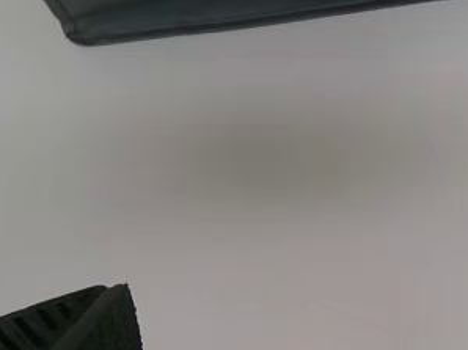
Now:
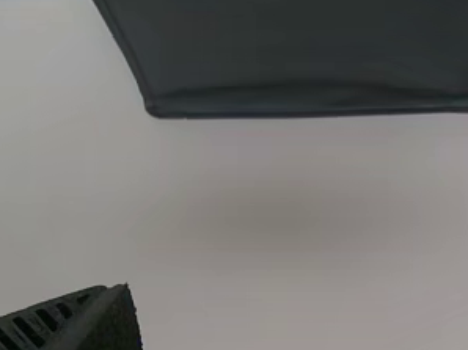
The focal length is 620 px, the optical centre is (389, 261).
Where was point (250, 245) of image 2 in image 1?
[224, 205]
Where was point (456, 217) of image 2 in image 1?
out of view
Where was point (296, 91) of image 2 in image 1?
out of view
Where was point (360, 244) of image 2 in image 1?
[365, 189]
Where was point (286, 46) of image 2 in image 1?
out of view
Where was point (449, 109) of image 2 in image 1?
out of view
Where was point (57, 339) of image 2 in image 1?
on the gripper
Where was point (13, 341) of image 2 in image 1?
on the gripper
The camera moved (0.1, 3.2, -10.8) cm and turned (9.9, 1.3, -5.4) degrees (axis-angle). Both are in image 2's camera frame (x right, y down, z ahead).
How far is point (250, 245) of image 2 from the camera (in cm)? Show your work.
Match in image 1: (224, 205)
Lens distortion: small
With the camera's turn undone = (224, 205) rotated by (-9.9, -1.3, 5.4) degrees = (210, 296)
Parallax in y = 296 - 245 = 51 px
Pixels from centre = 296 - 261 = 35 px
Depth = (focal length · move down - pixels from centre · move ahead) / parallax = (620 · 3.2 - 35 · (-10.8)) / 51 = (1984 - (-378)) / 51 = 2362 / 51 = 46.3 cm
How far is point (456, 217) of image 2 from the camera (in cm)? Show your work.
Match in image 1: out of view, so can't triangulate
Depth ≈ 48.2 cm
